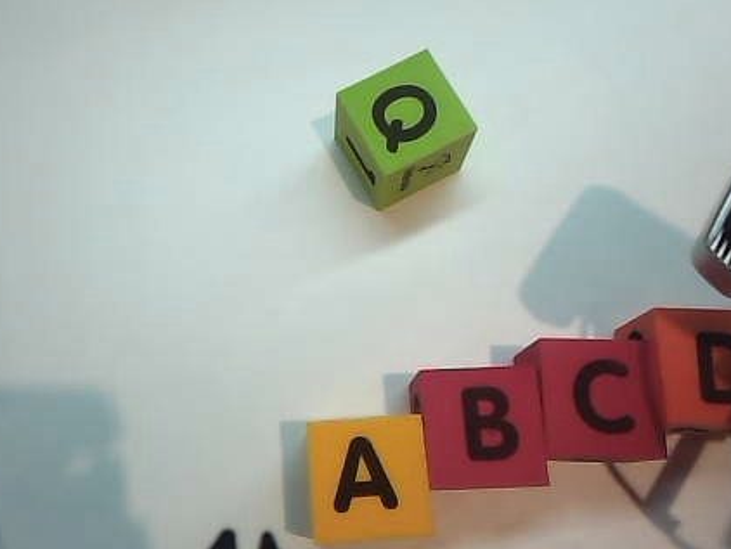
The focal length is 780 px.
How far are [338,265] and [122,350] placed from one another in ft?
0.390

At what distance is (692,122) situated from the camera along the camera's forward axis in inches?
17.35

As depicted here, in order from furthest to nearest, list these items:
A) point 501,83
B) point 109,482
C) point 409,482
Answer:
point 501,83, point 109,482, point 409,482

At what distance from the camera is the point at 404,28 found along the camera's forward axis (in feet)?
1.476

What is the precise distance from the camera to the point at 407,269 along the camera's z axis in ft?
1.353

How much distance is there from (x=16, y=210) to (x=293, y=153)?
15.2 centimetres

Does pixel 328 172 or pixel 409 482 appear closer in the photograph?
pixel 409 482

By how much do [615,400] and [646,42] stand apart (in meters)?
0.219

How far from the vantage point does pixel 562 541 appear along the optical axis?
380 mm

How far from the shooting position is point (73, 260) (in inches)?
15.96

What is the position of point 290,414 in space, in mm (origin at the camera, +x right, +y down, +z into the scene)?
(-37, 69, 390)

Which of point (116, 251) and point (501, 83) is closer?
point (116, 251)

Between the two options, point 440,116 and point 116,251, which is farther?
point 116,251

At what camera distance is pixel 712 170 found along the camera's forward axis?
43.4cm

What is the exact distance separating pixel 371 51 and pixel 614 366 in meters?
0.218

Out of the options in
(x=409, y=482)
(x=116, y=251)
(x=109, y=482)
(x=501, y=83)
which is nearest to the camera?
(x=409, y=482)

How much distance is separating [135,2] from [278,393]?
24.2 cm

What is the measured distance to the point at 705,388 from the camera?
1.148 ft

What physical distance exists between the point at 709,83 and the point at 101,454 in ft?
1.245

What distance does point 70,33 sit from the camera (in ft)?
1.444

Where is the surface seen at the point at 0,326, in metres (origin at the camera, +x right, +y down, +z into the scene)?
(-0.186, 0.027, 0.395)

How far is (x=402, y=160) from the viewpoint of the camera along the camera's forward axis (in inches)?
14.75

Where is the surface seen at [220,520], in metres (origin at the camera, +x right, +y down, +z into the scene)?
(-0.069, 0.117, 0.376)
